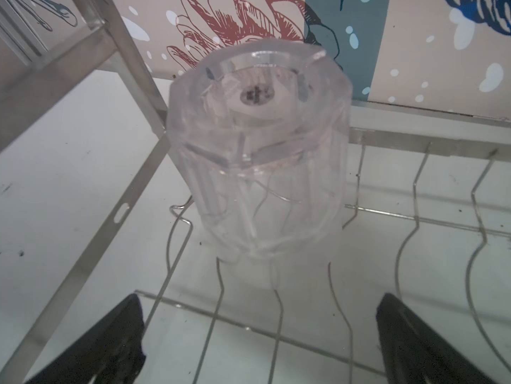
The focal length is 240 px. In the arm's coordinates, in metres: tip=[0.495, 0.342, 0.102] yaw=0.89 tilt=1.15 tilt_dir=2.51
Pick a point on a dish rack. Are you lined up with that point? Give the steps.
Dish rack: at (444, 254)
Where the gripper would land if lowered straight down: (271, 334)
Error right in the image: about 0.131 m
Error up in the image: about 0.045 m
Image right, in the arm's axes = (cos(yaw), sin(yaw)) = (cos(0.89), sin(0.89)) = (0.629, 0.777)
Image up, in the arm's axes = (-sin(yaw), cos(yaw)) = (-0.777, 0.629)
Move = error right * image right + error up * image up = 0.131 * (0.629, 0.777) + 0.045 * (-0.777, 0.629) = (0.047, 0.130) m
Goal = tip + move = (0.495, 0.342) + (0.047, 0.130) = (0.542, 0.472) m
Distance to move = sqrt(0.047^2 + 0.130^2) = 0.138 m
Lined up (within 0.02 m)? 0.138 >= 0.02, so no
